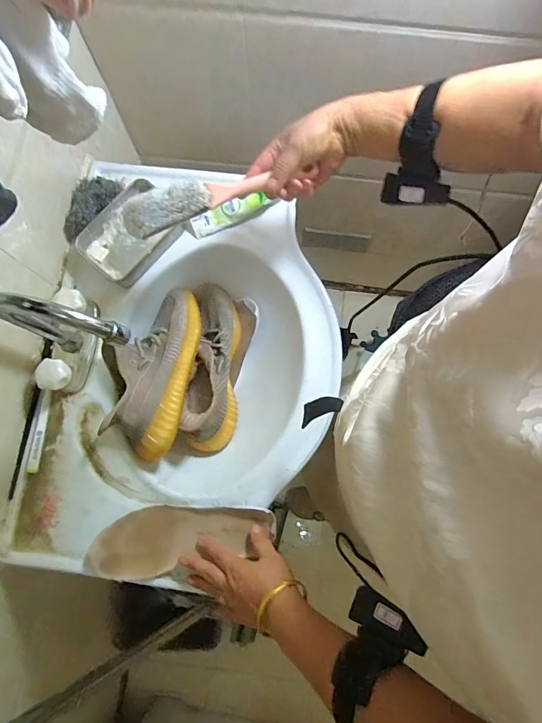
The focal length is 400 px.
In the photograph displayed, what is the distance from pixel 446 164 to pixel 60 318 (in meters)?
0.408

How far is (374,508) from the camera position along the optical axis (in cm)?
29.3

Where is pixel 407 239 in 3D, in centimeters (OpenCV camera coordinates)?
(34.7, -30.9, 100.9)

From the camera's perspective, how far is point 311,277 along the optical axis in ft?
1.912

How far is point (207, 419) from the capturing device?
22.40 inches

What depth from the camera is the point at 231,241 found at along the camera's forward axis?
60.4 centimetres

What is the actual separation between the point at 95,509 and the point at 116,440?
9.5 centimetres

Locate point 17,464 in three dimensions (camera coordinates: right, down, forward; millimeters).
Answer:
(-357, 146, 559)

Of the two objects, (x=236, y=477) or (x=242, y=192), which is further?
(x=236, y=477)

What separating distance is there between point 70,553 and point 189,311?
0.365 metres

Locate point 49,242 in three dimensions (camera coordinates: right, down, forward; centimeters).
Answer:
(-31.5, -17.0, 56.5)

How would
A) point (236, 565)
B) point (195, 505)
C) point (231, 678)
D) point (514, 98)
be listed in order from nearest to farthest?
point (514, 98) → point (236, 565) → point (195, 505) → point (231, 678)

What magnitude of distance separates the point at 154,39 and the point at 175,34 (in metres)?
0.035

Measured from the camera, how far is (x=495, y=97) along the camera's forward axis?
340 millimetres

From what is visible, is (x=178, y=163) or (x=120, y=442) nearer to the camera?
(x=120, y=442)

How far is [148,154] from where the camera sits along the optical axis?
791mm

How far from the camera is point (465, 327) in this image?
0.727ft

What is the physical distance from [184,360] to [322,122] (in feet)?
1.103

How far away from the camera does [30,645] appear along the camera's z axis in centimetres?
63.0

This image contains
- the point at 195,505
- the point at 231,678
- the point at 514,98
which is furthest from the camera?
the point at 231,678

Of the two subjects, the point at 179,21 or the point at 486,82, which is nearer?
the point at 486,82

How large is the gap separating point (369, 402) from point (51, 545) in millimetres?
480

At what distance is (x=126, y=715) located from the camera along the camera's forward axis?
103.3cm
